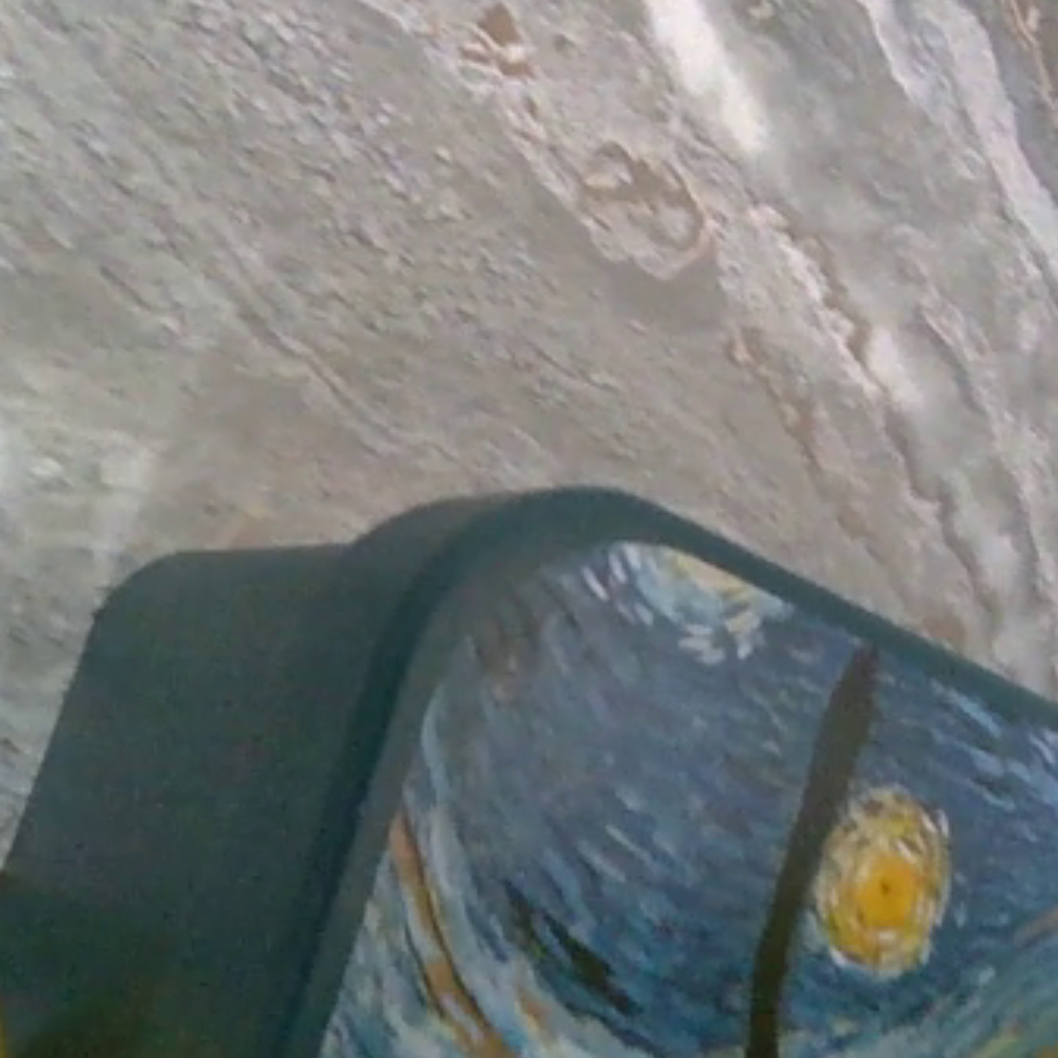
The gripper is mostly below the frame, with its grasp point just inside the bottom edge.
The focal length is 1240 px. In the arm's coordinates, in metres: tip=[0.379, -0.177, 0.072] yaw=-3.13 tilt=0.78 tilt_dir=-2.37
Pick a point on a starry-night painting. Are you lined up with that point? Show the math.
Starry-night painting: pixel (761, 930)
Where the gripper would land if lowered vertically: (560, 1027)
Offset right in the image ≈ 0.008 m
Offset up in the image ≈ 0.009 m
Image right, in the arm's axes = (cos(yaw), sin(yaw)) = (cos(-3.13), sin(-3.13)) = (-1.000, -0.012)
Image up, in the arm's axes = (-sin(yaw), cos(yaw)) = (0.012, -1.000)
Move = offset right · image right + offset up · image up = 0.008 · (-1.000, -0.012) + 0.009 · (0.012, -1.000) = (-0.008, -0.009) m
Goal = tip + move = (0.379, -0.177) + (-0.008, -0.009) = (0.371, -0.186) m
Distance to move = √((-0.008)² + (-0.009)²) = 0.012 m
Lined up (within 0.02 m)? 0.012 < 0.02, so yes
